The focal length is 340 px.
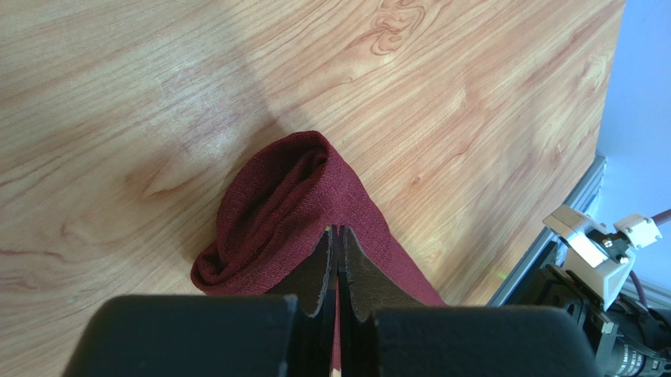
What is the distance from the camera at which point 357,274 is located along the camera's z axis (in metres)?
0.091

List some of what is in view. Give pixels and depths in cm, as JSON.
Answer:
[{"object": "cloth", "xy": [275, 197], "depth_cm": 15.3}]

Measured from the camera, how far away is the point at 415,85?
20.7cm

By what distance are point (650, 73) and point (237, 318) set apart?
0.645 meters

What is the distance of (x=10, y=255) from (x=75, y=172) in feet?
0.103

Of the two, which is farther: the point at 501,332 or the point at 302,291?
the point at 302,291

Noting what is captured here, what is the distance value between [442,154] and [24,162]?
228 mm

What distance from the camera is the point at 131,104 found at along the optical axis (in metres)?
0.115

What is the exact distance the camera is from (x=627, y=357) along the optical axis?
0.264 metres

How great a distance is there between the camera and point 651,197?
23.30 inches

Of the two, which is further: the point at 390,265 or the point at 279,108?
the point at 390,265

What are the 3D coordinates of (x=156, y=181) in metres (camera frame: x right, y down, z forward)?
(-0.069, -0.004, 0.128)

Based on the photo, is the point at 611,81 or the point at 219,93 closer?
the point at 219,93

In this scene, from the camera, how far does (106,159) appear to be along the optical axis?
0.377ft

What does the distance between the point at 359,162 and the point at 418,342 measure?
16.8cm

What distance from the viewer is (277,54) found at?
0.469 feet

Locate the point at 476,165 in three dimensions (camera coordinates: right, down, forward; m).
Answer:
(0.117, -0.023, 0.292)

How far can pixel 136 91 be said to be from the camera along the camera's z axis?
114mm
